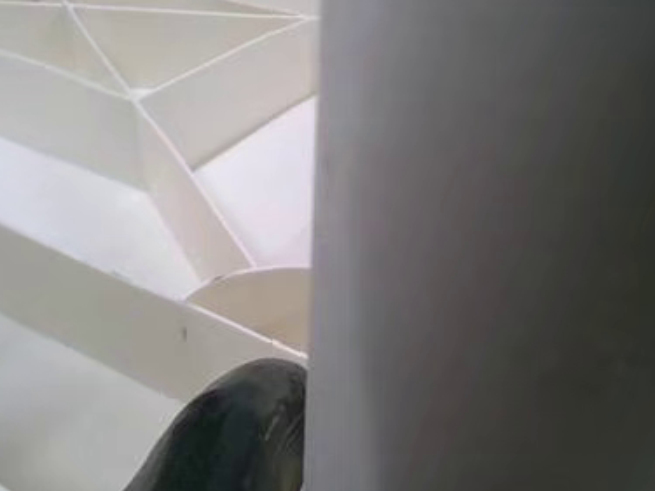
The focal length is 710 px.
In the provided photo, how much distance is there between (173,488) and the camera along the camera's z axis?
2.49 inches

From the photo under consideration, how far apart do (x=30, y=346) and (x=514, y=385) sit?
6.14 inches

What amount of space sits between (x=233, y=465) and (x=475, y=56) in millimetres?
41

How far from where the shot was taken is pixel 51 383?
0.564 feet

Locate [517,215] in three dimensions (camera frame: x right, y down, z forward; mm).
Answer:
(14, -2, 51)

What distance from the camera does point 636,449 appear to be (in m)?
0.054

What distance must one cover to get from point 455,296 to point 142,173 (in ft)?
0.648

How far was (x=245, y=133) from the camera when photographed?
10.29 inches

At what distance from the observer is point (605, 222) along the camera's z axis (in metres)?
0.049

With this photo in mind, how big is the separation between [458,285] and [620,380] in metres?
0.014

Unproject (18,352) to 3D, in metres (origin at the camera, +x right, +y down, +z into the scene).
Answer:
(-0.076, 0.027, 0.181)

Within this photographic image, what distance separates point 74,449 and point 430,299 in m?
0.124

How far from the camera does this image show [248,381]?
7.8 cm

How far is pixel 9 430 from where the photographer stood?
158 millimetres

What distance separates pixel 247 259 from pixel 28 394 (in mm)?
60

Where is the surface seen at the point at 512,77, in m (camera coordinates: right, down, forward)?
(0.013, -0.012, 0.050)

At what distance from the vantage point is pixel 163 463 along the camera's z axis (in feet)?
0.221

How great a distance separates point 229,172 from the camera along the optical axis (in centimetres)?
23.9
